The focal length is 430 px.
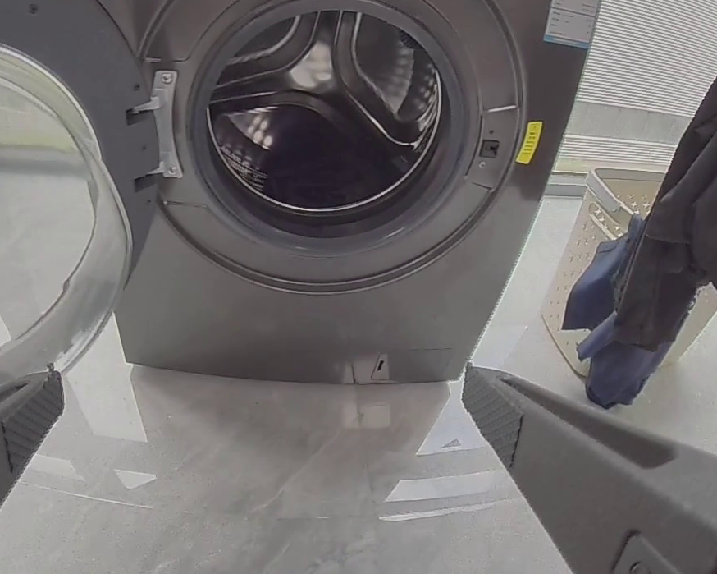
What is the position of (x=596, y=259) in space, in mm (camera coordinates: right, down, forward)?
(434, -30, 761)

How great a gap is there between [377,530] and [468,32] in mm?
650

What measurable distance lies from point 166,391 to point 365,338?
0.343m

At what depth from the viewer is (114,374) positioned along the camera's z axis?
2.235 feet

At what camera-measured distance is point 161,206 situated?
19.11 inches

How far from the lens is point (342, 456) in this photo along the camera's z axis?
0.687 meters

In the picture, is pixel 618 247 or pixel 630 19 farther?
pixel 630 19

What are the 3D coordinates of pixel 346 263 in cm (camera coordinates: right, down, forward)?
(-1.5, -3.1, 58.3)

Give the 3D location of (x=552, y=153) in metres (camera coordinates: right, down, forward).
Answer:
(0.248, -0.152, 0.509)

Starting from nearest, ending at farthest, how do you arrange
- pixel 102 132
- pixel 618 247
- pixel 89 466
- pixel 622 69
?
1. pixel 102 132
2. pixel 89 466
3. pixel 618 247
4. pixel 622 69

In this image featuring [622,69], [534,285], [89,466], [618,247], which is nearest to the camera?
[89,466]

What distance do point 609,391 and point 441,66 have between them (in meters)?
0.671

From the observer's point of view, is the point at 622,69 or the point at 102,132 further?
the point at 622,69

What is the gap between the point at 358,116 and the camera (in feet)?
2.391

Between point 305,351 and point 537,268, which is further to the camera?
point 537,268

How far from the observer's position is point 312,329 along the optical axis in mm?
657

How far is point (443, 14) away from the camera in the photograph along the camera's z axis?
0.381 metres

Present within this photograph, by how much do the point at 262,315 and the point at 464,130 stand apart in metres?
0.374

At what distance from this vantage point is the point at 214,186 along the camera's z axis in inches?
18.71

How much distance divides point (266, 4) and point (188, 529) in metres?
0.664

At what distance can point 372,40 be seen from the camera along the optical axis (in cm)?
63.6

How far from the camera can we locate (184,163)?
0.449 metres

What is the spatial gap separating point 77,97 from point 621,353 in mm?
875
